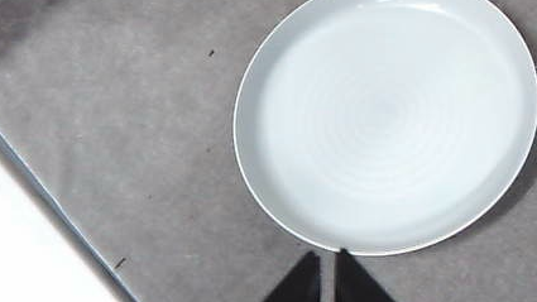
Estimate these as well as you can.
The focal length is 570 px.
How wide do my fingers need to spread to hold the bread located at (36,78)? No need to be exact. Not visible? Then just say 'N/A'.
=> N/A
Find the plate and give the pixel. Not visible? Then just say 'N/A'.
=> (387,113)
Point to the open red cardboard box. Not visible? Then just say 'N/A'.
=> N/A
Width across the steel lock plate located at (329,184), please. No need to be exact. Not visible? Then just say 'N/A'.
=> N/A
